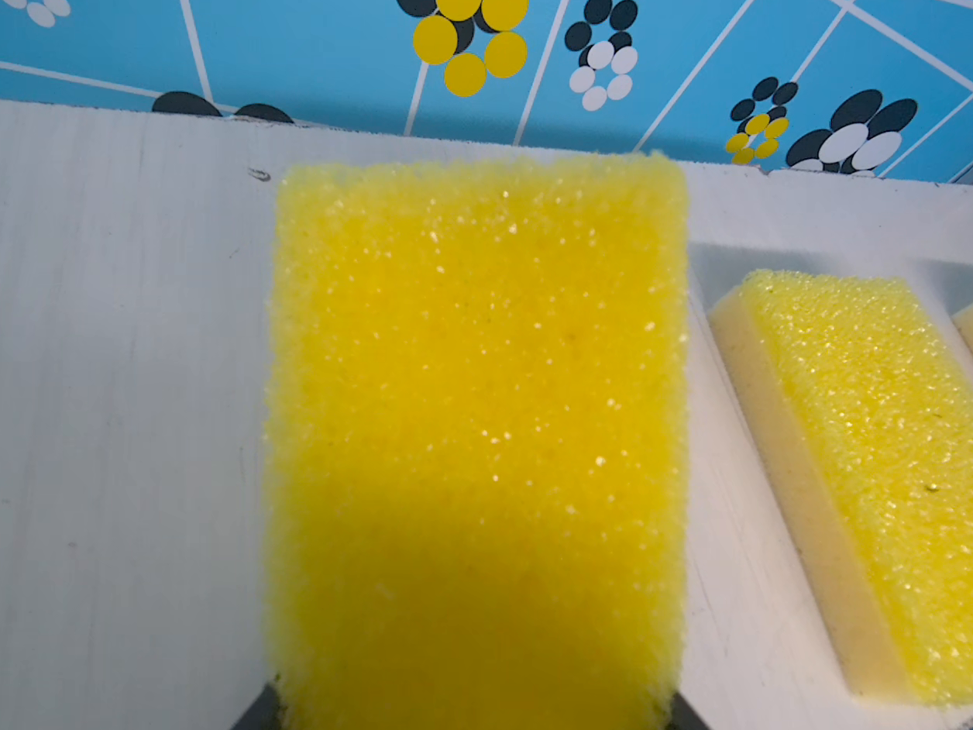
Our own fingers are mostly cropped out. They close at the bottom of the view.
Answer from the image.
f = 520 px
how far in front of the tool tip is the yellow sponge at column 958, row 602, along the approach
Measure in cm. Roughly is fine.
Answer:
3 cm
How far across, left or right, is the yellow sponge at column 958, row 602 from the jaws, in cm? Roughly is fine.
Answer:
right: 12 cm
